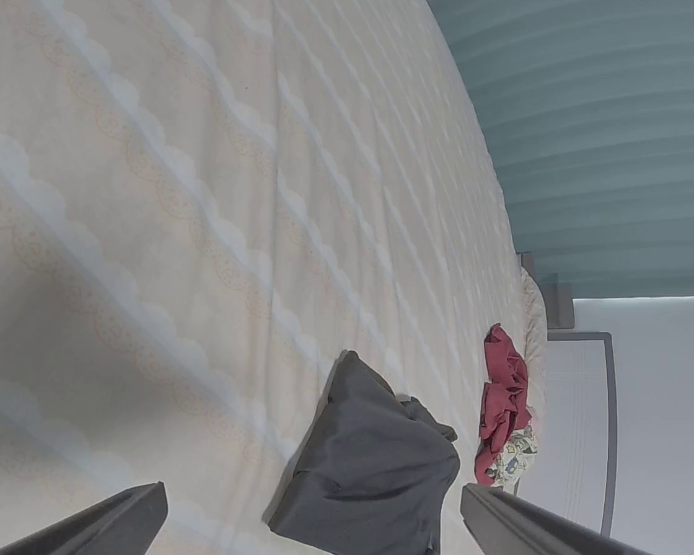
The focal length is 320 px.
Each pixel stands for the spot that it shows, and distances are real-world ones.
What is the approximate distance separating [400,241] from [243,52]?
27.3 cm

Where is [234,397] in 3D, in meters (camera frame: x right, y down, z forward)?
(-0.071, 0.074, 0.185)

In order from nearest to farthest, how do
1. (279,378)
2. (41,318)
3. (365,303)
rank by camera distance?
(41,318) < (279,378) < (365,303)

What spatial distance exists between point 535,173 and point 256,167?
5.468 feet

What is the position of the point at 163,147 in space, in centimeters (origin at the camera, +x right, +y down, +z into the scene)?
(-10.7, -8.2, 17.2)

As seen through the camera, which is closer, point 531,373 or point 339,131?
point 339,131

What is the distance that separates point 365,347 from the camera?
1.041ft

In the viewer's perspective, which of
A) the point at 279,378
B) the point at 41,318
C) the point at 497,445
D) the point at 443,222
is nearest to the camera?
the point at 41,318

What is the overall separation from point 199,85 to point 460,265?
548 mm

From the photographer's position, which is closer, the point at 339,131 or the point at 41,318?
the point at 41,318

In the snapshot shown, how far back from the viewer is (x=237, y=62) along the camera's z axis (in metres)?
0.228

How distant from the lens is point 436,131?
0.631 metres

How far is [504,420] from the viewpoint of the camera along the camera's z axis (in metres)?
0.684

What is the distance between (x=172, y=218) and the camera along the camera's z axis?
173mm

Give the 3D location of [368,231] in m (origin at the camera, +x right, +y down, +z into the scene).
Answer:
(0.024, -0.050, 0.351)

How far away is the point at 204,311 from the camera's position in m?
0.181

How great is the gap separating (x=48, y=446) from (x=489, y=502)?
0.177 m

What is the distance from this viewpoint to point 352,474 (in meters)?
0.238

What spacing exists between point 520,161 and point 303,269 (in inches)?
63.61

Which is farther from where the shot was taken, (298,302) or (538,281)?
(538,281)

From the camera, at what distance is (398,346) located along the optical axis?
0.374m

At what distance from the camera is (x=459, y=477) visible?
0.542m

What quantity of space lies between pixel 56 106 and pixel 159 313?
12.8 cm
